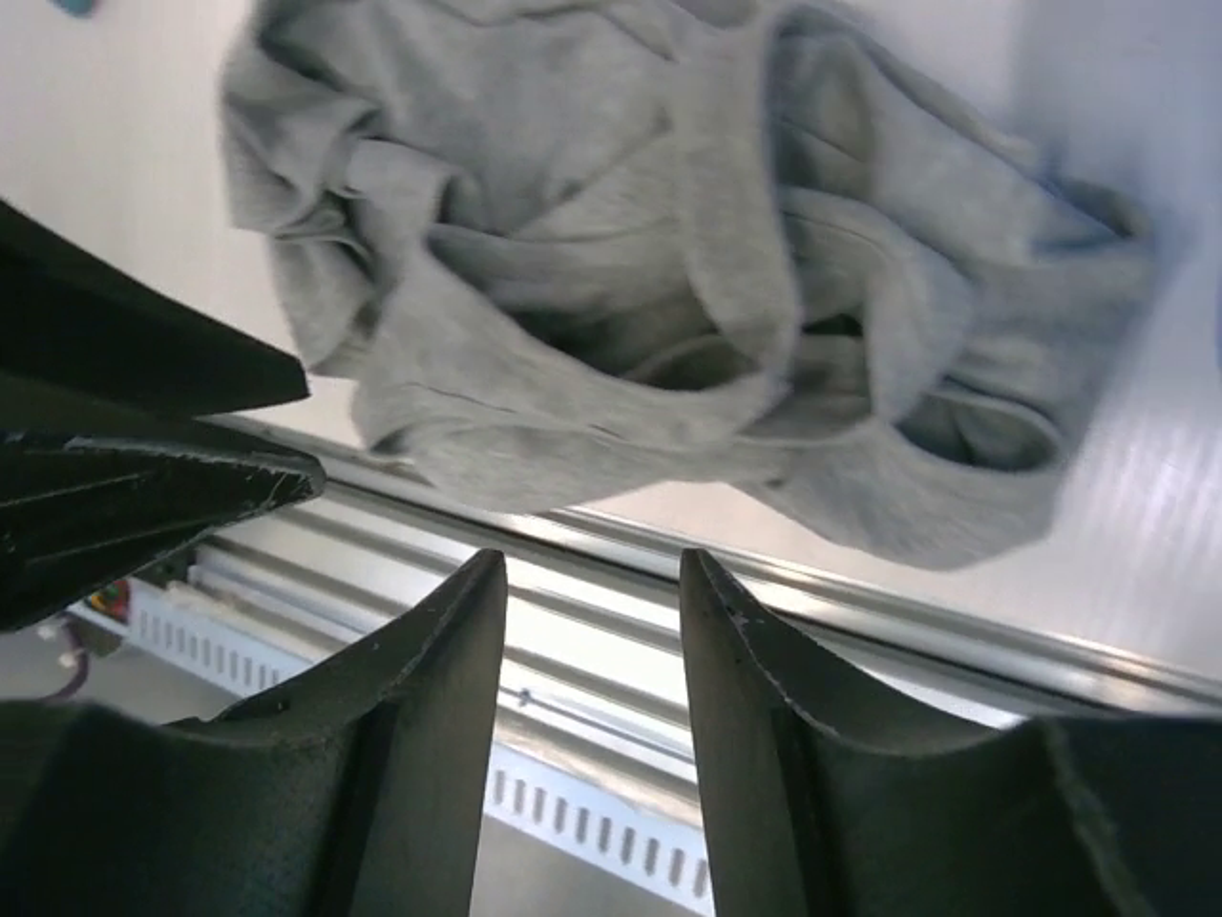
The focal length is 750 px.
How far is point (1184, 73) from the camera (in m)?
0.20
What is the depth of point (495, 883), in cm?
35.6
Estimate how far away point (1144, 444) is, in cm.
22.1
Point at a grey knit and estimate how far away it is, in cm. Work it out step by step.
Pixel: (608, 247)
Edge pixels: (234, 200), (1131, 321)
Size in the image = √((1131 - 234)² + (321 - 200)²) = 905 px
True size ≈ 30.0 cm
Depth = focal length × true size / size in the image = 750 × 30.0 / 905 = 24.9 cm
